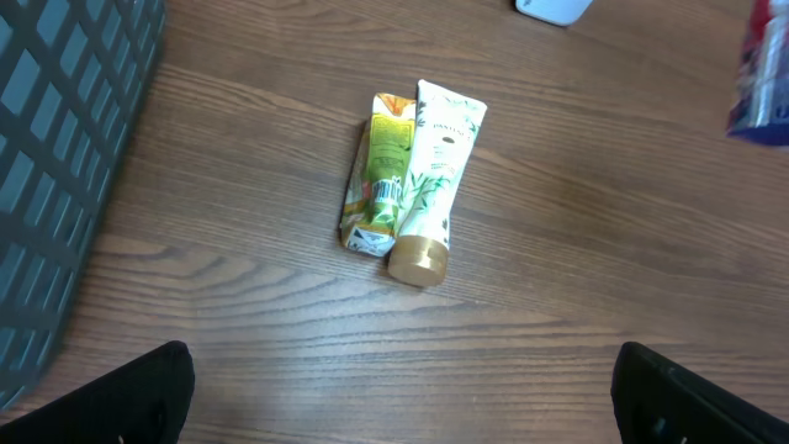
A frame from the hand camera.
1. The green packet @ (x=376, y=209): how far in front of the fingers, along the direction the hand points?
20.8 cm
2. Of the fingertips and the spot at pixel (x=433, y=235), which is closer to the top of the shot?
the spot at pixel (x=433, y=235)
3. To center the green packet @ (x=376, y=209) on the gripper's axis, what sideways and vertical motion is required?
1.5 cm to the left and 5.3 cm down
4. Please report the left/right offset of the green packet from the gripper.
1.5 cm to the left
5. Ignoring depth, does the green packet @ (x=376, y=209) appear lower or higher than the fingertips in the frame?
higher
